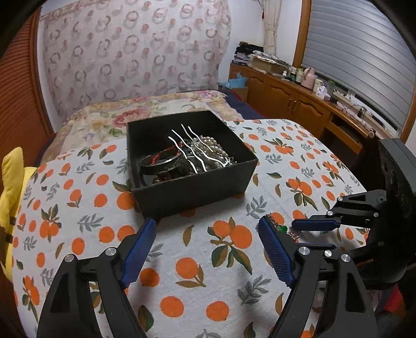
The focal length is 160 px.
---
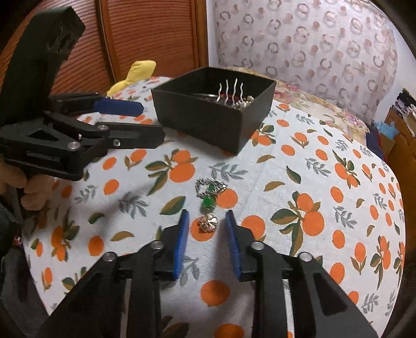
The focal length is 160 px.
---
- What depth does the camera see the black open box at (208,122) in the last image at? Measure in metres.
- Maybe 0.165 m.
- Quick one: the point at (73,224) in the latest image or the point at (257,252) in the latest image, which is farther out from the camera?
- The point at (73,224) in the latest image is more distant.
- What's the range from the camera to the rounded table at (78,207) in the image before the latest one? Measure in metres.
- The camera is 0.156 m from the rounded table at (78,207) in the image before the latest one.
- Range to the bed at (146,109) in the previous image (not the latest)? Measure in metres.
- 0.987 m, roughly.
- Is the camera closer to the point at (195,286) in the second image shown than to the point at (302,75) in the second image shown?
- yes
